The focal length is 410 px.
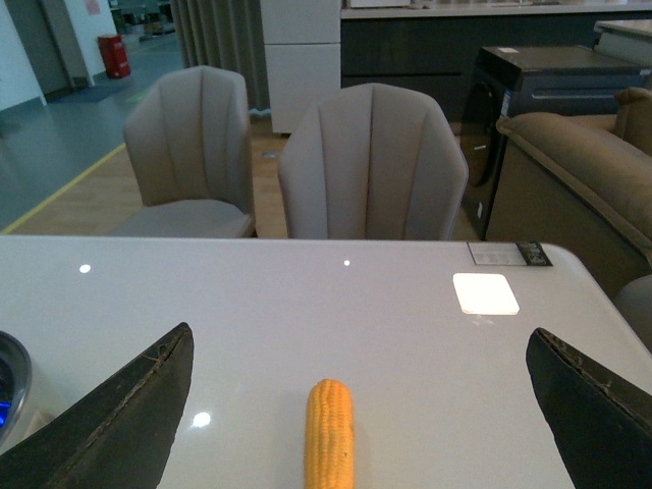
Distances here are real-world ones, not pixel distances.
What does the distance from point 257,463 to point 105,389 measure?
1.298 feet

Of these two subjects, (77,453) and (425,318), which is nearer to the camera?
(77,453)

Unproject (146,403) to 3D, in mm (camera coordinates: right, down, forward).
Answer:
(-34, 30, 77)

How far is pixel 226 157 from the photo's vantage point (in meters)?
1.359

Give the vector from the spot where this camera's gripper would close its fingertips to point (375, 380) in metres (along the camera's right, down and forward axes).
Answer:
(0.054, 0.143, 0.411)

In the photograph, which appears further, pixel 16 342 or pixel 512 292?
pixel 512 292

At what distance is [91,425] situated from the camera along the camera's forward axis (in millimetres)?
67

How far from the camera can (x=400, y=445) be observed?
43.3 cm

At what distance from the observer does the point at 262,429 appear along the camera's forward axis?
0.450 m

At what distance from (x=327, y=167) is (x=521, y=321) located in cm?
60.3

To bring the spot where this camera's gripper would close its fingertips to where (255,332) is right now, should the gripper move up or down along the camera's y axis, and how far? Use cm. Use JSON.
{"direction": "down", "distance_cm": 9.9}

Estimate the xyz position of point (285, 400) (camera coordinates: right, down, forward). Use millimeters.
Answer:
(-48, 181, 483)

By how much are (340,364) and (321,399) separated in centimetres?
11.8

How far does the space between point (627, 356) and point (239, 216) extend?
1185 millimetres

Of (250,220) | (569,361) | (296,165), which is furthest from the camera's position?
(250,220)

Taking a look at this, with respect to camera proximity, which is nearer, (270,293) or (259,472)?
(259,472)

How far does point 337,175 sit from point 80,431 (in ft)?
3.275

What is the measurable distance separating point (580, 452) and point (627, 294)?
0.704 meters

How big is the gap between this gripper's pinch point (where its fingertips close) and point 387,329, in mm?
509

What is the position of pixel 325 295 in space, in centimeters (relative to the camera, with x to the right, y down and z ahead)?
(-0.1, 7.6, 66.2)

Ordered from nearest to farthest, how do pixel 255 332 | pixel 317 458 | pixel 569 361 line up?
1. pixel 569 361
2. pixel 317 458
3. pixel 255 332

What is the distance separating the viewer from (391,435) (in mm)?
443

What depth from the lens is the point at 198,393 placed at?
49.7cm

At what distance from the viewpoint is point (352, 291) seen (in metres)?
0.669

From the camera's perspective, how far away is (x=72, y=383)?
1.689 ft

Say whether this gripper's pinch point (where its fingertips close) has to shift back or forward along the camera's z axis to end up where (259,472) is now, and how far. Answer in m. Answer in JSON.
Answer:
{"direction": "forward", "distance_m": 0.309}

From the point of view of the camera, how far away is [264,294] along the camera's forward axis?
2.189ft
